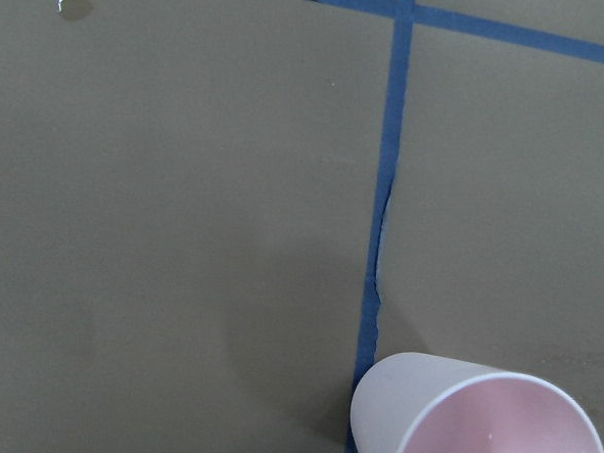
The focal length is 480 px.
| closer one (the point at (102, 201), the point at (542, 14)) | The point at (102, 201). |
| true distance the point at (542, 14) to the point at (599, 240) | 12.6 cm. |
| spatial distance the point at (499, 151) to the point at (474, 349) | 10.3 cm. |
| depth to the point at (217, 117) | 22.8 cm. |
| depth at the point at (499, 151) | 24.9 cm. |
| the point at (474, 349) camera depth | 24.0 cm. |
| straight-line distance the point at (217, 117) to the point at (102, 24) | 6.7 cm. |
| the point at (599, 240) camera distance | 25.5 cm. |
